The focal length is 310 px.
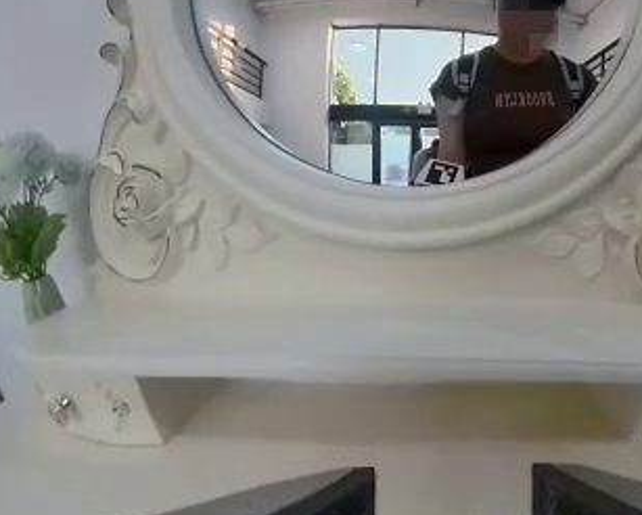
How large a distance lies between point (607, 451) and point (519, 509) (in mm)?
95

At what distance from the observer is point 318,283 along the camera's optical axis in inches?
11.54

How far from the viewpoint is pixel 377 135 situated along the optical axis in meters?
4.286

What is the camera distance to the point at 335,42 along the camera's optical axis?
4423 mm

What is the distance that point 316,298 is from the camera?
29.3cm

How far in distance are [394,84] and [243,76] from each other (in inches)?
88.93

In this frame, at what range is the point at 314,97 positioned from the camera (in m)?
4.651

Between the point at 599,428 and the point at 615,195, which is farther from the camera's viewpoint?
the point at 615,195

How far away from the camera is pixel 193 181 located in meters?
0.306

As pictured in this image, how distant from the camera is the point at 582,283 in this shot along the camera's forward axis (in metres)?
0.218

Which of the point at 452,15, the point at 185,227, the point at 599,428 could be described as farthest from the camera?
the point at 452,15

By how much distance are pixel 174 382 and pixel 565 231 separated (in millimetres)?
361

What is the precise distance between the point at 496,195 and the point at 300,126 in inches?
195.35

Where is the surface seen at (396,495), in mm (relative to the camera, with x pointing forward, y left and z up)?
(166, -37, -152)

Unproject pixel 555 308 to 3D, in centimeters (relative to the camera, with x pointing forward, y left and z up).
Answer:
(22.0, -20.1, -4.1)

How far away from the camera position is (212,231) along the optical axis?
31.5 cm

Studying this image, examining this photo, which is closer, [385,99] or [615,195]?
[615,195]
